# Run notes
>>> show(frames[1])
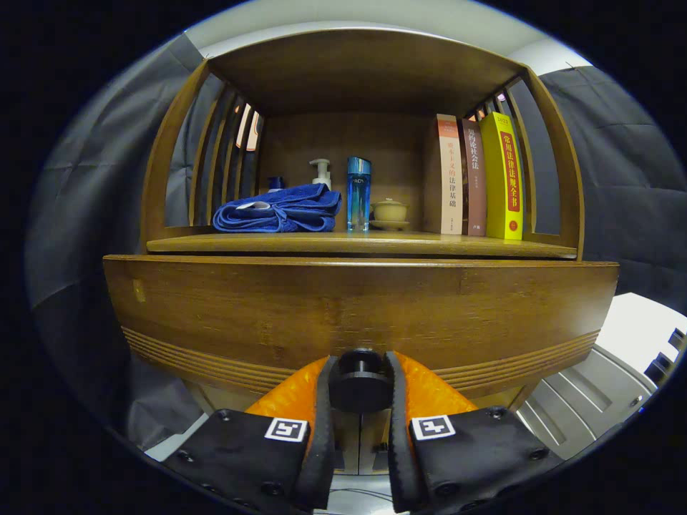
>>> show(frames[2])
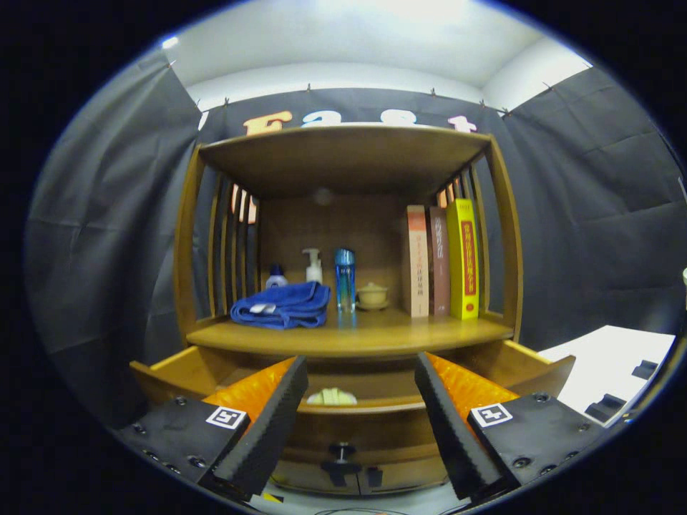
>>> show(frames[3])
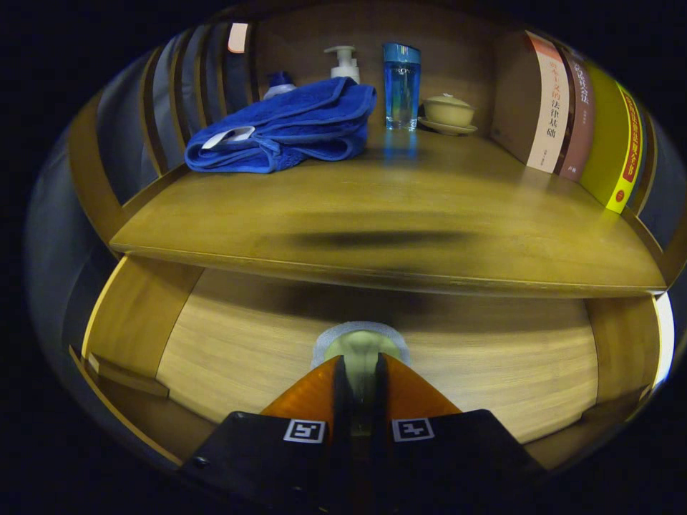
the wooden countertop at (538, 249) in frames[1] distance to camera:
206 millimeters
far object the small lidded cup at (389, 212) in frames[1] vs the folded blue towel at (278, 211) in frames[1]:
the small lidded cup
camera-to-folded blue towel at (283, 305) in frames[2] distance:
460 millimeters
